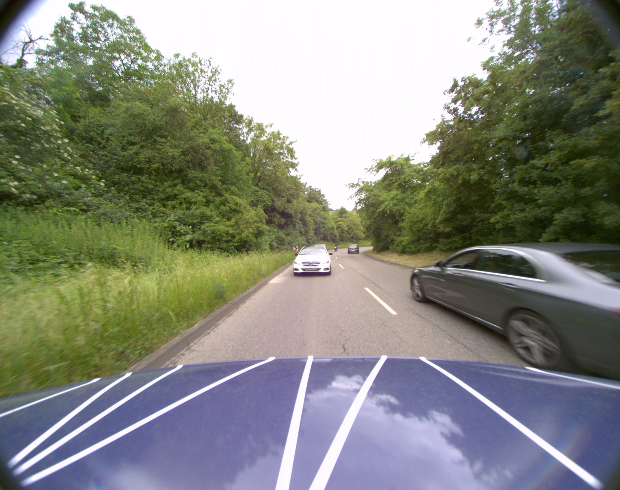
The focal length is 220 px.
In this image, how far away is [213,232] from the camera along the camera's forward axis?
1128 cm

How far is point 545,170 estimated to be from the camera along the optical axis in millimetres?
6506

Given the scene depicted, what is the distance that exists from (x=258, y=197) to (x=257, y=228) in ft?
26.0

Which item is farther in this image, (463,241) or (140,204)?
(463,241)

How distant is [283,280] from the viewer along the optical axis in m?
10.2

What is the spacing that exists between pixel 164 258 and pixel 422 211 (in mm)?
16273

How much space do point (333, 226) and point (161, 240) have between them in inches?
2006

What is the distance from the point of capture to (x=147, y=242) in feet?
28.0

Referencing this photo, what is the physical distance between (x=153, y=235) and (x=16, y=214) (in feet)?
12.4

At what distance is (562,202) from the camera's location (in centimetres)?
548

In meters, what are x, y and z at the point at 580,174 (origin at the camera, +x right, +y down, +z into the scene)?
(6.76, -1.84, 5.47)

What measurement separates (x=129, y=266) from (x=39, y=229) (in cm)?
343

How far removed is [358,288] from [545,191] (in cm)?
631

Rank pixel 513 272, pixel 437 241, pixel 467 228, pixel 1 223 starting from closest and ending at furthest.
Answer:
pixel 513 272 → pixel 1 223 → pixel 467 228 → pixel 437 241

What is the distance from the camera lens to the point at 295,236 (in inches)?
1060

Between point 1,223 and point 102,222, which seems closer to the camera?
point 1,223

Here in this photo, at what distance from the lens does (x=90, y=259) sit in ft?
21.5

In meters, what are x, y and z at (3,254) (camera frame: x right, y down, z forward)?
(-7.35, 0.18, 5.20)

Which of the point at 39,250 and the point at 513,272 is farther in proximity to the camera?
the point at 39,250

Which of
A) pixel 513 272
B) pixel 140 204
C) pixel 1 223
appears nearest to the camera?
pixel 513 272

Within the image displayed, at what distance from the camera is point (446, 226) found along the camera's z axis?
11.5m

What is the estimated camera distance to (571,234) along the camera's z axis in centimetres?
660

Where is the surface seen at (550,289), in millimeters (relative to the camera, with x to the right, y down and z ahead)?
(2728, 484, 2484)
